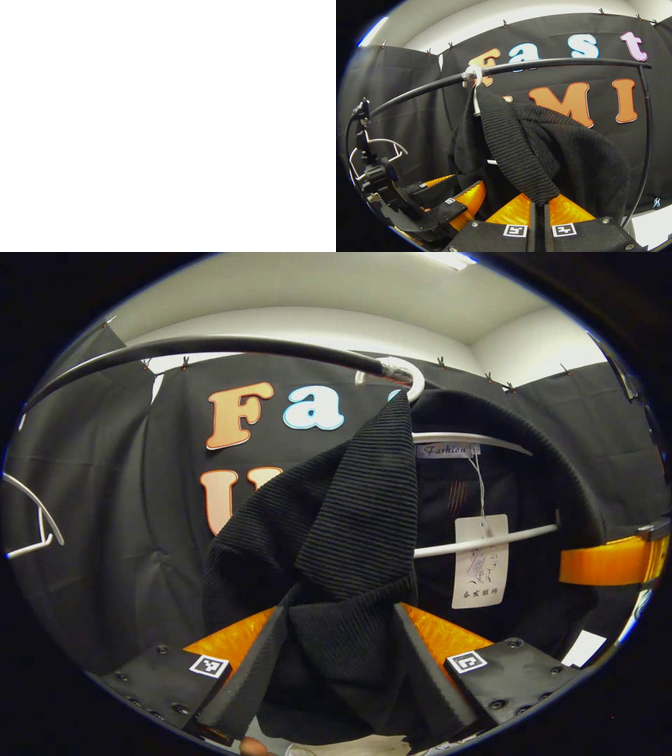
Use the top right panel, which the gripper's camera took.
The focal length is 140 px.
**Question:** Could you estimate how far the rail at (560, 63) is from the camera in m? Just the number.
**Answer:** 0.219

**Question:** Could you estimate how far the garment at (569, 154) is from the camera in m? Just the number.
**Answer:** 0.131

**Question:** Could you estimate how far the spot at (593, 27) is from the camera in m? Just the number.
**Answer:** 0.564

**Question:** Could you estimate how far the spot at (502, 122) is from the camera in m? Just the number.
**Answer:** 0.137

